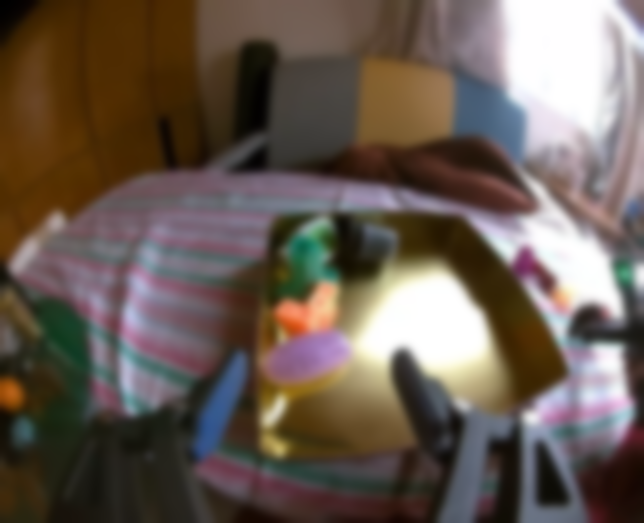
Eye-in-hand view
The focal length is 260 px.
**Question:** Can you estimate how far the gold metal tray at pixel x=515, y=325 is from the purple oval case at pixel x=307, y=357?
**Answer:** 244 millimetres

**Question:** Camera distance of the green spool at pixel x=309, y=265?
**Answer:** 261 millimetres

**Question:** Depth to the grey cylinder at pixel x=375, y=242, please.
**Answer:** 309 millimetres

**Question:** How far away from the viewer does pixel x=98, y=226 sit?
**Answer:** 441 millimetres

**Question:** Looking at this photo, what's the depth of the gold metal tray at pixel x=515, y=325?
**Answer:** 239 millimetres

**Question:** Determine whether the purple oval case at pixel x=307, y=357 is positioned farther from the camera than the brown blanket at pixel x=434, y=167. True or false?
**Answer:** false

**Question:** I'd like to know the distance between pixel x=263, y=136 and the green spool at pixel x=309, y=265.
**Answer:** 941 millimetres

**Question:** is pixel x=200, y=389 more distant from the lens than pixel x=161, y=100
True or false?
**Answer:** false

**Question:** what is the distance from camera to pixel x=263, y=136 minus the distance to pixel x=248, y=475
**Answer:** 851 millimetres

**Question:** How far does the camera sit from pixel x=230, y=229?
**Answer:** 405 millimetres

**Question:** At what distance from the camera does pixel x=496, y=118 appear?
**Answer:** 798 millimetres

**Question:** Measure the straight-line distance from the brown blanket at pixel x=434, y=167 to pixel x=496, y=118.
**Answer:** 680 millimetres

